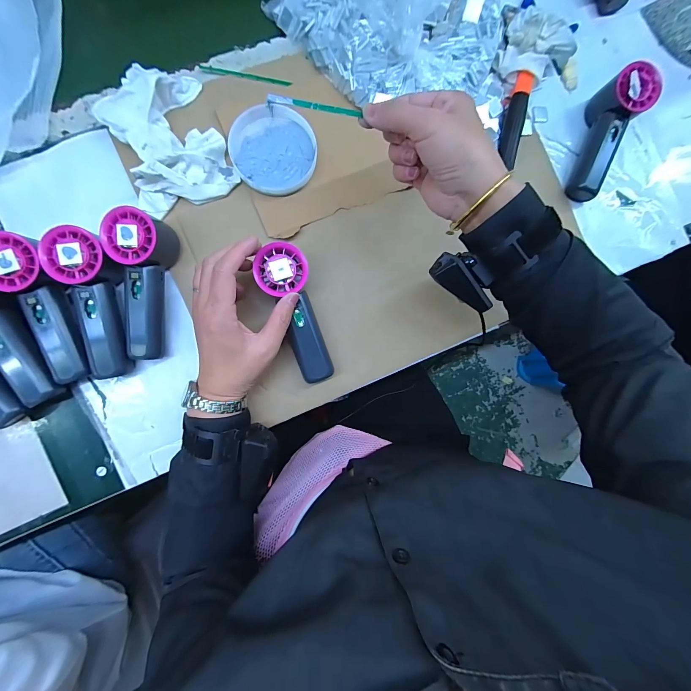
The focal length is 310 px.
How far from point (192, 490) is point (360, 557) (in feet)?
0.613

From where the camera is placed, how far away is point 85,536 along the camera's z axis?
0.508m

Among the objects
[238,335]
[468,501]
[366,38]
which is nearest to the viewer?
[468,501]

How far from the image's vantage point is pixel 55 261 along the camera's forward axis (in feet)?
0.998

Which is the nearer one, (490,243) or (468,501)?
(468,501)

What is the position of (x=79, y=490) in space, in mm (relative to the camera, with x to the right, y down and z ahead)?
(-304, 166, 349)

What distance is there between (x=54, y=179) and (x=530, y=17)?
606 mm

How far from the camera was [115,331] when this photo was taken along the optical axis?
1.083ft

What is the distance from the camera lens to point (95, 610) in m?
0.453

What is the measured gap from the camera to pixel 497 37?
0.389 meters

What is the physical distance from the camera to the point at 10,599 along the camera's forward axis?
420mm

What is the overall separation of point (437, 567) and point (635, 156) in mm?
590

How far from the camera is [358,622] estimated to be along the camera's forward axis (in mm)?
169

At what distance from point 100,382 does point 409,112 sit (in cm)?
42.4

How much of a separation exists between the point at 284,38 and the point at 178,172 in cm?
22.7

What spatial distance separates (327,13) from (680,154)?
53.1 cm

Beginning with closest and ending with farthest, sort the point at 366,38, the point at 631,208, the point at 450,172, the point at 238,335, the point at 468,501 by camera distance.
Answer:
1. the point at 468,501
2. the point at 450,172
3. the point at 238,335
4. the point at 366,38
5. the point at 631,208

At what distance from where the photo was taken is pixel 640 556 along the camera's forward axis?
0.556 feet

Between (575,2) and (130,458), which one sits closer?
(130,458)

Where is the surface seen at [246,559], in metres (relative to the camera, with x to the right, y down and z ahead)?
(-0.102, 0.219, 0.312)

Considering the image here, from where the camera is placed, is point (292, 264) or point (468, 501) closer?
point (468, 501)

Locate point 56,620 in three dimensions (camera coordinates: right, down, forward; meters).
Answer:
(-0.394, 0.375, 0.416)

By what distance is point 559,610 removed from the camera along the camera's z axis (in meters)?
0.160
